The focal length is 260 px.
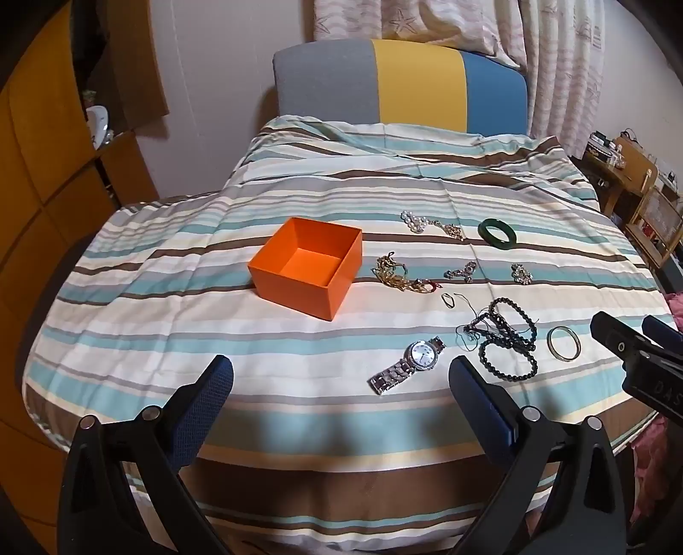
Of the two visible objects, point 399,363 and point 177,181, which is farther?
point 177,181

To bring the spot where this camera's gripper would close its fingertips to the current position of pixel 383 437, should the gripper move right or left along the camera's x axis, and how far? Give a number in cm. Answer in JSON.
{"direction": "right", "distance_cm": 3.8}

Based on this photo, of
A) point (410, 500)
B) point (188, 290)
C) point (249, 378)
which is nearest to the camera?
point (410, 500)

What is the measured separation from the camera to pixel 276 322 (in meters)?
0.297

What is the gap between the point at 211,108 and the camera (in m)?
1.007

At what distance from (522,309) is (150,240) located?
2.173ft

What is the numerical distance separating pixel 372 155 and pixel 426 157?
1.193 ft

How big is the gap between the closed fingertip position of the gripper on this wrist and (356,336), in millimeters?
153

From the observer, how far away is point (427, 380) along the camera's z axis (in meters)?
0.245

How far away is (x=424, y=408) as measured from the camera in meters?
0.226

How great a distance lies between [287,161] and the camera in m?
0.599

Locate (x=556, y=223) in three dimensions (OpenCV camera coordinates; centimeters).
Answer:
(47.3, -13.7, 42.5)

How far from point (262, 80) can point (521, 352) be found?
4.591ft

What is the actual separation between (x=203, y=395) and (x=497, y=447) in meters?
0.102

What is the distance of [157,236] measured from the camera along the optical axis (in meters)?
0.434

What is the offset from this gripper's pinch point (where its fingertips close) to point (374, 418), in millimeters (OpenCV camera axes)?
(31, 88, 92)

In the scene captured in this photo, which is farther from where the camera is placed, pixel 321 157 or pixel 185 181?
pixel 185 181

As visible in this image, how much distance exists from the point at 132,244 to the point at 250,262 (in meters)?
0.383

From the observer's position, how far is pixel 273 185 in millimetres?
495

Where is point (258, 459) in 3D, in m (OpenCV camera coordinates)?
(-0.076, 0.160, 0.197)

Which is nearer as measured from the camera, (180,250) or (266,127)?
(180,250)

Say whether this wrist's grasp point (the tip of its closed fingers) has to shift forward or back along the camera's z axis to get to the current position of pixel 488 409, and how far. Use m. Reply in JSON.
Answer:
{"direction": "back", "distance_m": 0.059}

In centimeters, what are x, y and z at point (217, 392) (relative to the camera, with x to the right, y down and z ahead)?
(-4.9, 4.2, 9.0)

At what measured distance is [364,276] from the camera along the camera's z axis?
13.33 inches

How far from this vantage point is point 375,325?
289mm

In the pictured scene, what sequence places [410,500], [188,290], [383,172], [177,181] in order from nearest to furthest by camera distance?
[410,500], [188,290], [383,172], [177,181]

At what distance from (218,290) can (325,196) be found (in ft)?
0.853
